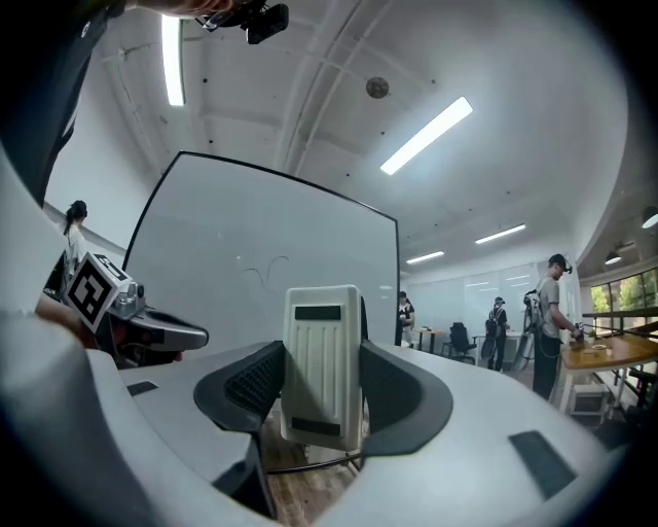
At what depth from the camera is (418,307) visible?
15.794ft

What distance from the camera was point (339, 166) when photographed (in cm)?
267.8

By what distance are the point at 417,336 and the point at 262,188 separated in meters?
5.704

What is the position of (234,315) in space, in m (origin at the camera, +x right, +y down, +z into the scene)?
(-0.325, 0.185, 0.477)

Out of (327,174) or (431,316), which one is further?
(431,316)

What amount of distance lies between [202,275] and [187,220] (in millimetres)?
220

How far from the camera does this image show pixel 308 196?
69.5 centimetres

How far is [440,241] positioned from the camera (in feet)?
14.916

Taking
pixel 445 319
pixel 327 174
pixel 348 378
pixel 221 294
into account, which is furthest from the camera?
pixel 445 319

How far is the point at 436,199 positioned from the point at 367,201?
5.387 feet

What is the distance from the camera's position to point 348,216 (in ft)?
2.514

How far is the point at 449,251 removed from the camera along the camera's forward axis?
432.7 cm

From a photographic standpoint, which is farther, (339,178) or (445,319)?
(445,319)

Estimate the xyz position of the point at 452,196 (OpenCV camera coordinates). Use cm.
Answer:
(280.7, -149.3, 278.2)

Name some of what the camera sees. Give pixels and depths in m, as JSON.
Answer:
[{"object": "cream ribbed eraser", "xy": [324, 364], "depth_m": 0.095}]

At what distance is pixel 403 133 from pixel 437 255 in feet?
13.643

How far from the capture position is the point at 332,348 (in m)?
0.097

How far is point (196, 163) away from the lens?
491mm
